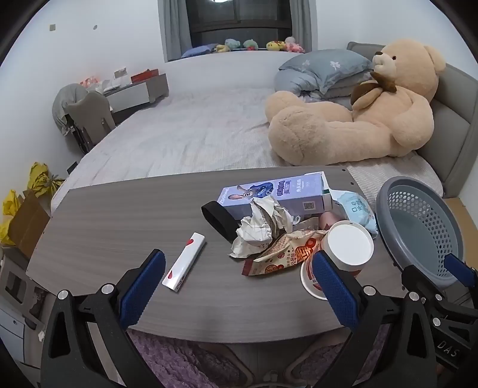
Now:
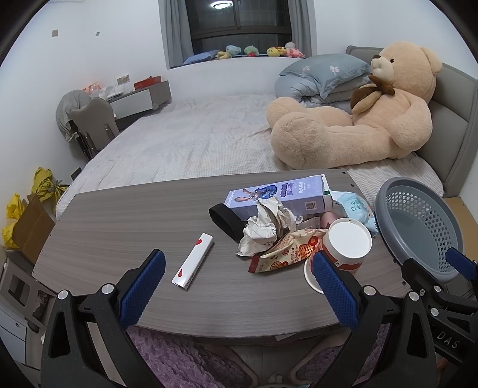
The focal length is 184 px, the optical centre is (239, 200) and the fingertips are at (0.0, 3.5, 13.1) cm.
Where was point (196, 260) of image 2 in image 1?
[187, 261]
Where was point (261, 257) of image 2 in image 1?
[255, 261]
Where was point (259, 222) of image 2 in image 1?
[253, 223]
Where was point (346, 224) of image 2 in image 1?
[346, 227]
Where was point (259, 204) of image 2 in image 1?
[253, 203]
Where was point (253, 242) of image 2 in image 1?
[247, 244]
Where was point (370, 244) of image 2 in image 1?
[372, 250]
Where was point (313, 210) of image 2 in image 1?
[311, 210]
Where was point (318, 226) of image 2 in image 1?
[317, 226]
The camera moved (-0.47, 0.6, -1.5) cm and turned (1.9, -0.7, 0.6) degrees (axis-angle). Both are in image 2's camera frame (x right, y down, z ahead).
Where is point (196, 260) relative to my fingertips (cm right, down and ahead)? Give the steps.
Match in image 1: (187, 261)
Lens distortion: small
Without the rotation = (187, 261) rotated by (-1.9, 0.7, -0.6) degrees = (190, 268)
Shift in y = 268 − 260 = 8 px, too small to triangulate
Estimated depth ≈ 23.1 cm
Right of the camera ≈ -5.7 cm
Down from the camera ≈ 8.1 cm
Offset = (right, down, depth) − fingertips = (-5.7, 8.1, 23.1) − (0.0, 3.5, 13.1) = (-5.7, 4.6, 10.0) cm
Is that point where the fingertips would close? no
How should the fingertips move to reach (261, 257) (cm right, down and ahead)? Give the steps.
Match in image 1: (255, 261)
Lens distortion: small
Without the rotation = (255, 261) rotated by (-1.9, 0.7, -0.6) degrees = (258, 268)
Shift in y = 268 − 257 = 11 px
Pixels from centre = 268 − 200 = 68 px
Depth = (focal length × move down − pixels from centre × move ahead) ÷ shift = (184 × 0.6 − 68 × (-1.5)) ÷ 11 = (110.4 − (-102)) ÷ 11 = 212.4 ÷ 11 = 19.3 cm
Right of the camera ≈ 2.5 cm
Down from the camera ≈ 6.3 cm
Offset = (right, down, depth) − fingertips = (2.5, 6.3, 19.3) − (0.0, 3.5, 13.1) = (2.5, 2.8, 6.2) cm
Is that point where the fingertips would close? no
